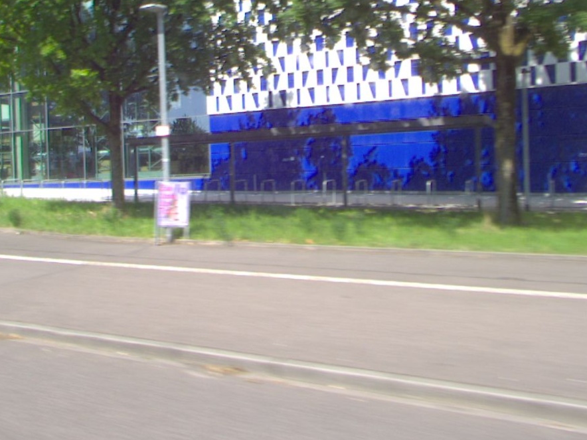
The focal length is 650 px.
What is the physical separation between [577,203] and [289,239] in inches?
571

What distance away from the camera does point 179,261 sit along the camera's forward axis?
10.7m

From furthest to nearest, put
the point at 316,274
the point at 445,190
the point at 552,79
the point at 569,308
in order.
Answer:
the point at 445,190 > the point at 552,79 > the point at 316,274 > the point at 569,308

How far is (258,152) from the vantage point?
31.3 meters

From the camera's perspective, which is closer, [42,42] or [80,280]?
[80,280]

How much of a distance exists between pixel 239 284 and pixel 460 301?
9.17ft

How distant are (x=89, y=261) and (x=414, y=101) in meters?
20.4

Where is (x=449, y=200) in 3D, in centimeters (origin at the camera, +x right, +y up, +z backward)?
(589, 75, -2544)

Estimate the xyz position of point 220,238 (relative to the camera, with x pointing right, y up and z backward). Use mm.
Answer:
(-1464, -348, -12924)

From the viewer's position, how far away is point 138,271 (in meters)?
9.74

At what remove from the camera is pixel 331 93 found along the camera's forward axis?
29689 mm

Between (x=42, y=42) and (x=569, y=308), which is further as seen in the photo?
(x=42, y=42)

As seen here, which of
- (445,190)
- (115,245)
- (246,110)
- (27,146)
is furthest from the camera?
(27,146)

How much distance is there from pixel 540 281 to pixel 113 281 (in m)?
5.63

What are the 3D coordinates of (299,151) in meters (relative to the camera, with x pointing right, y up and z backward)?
(0.22, 3.08, -30.60)

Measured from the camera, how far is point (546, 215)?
19.1m

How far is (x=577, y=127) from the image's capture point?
2626cm

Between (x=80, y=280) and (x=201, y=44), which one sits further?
(x=201, y=44)

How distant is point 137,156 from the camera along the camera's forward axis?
25381 millimetres

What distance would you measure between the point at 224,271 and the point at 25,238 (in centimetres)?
668

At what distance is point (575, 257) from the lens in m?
10.0

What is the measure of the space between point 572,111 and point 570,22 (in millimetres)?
16049

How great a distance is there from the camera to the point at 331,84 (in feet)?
97.4
